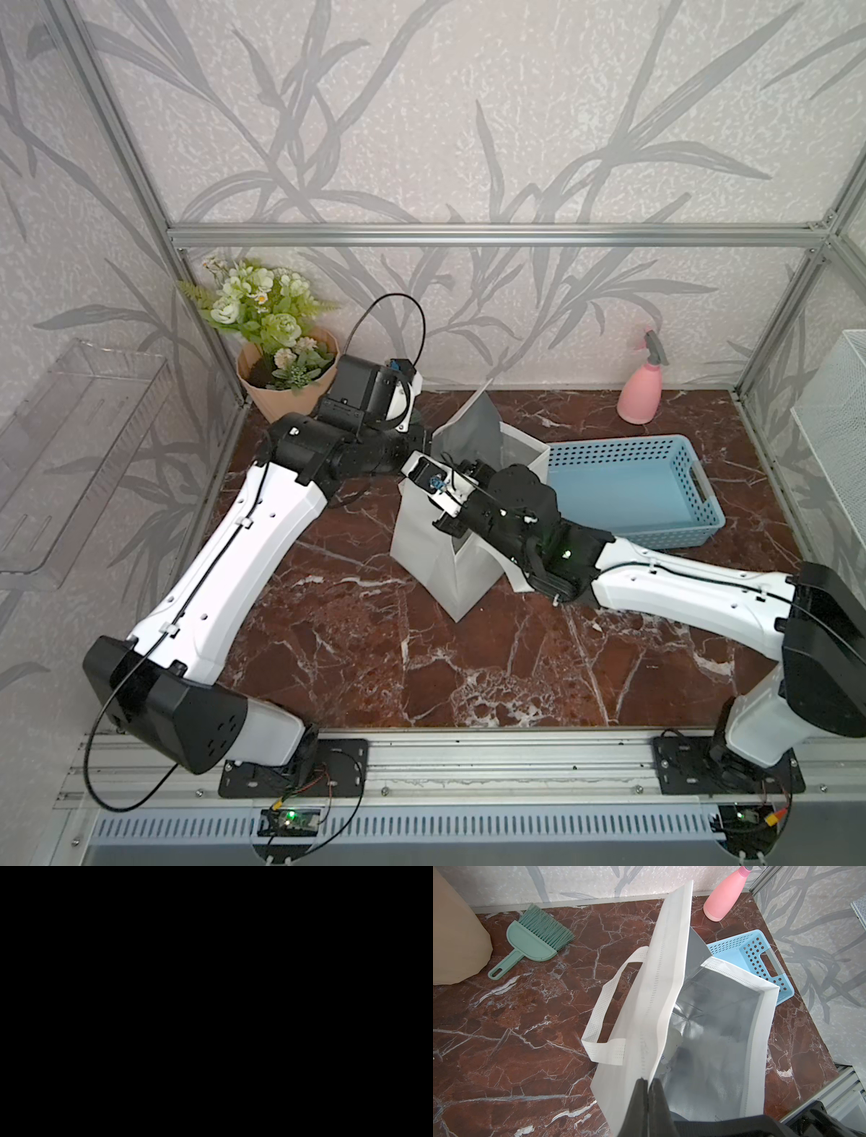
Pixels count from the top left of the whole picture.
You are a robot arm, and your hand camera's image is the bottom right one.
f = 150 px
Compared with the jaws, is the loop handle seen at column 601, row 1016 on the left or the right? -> left
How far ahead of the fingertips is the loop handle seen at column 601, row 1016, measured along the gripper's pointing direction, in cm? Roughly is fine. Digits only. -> 25
